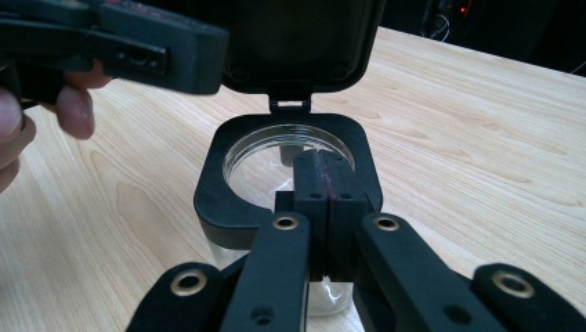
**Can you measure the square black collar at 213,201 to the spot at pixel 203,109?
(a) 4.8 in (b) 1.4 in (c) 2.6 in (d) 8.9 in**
d

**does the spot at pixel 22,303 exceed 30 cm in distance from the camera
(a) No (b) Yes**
a

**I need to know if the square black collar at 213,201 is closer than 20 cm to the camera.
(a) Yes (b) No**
a

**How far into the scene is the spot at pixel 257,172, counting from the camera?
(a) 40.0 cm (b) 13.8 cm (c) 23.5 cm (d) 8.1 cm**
b

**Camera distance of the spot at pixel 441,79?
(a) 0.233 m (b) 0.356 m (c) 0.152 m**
b

